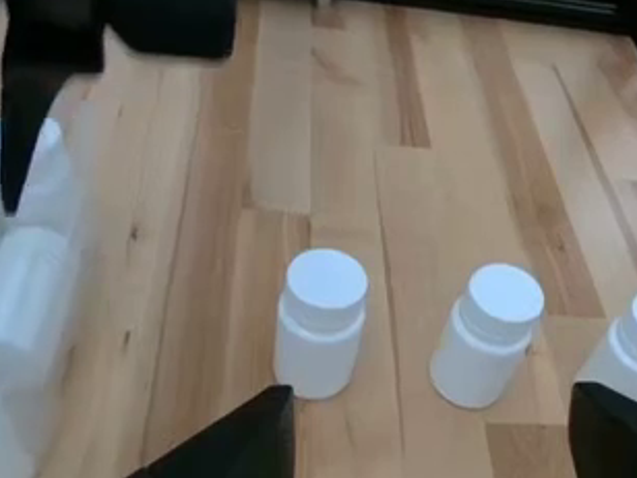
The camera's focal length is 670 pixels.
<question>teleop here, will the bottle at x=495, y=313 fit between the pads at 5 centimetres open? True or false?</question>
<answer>True</answer>
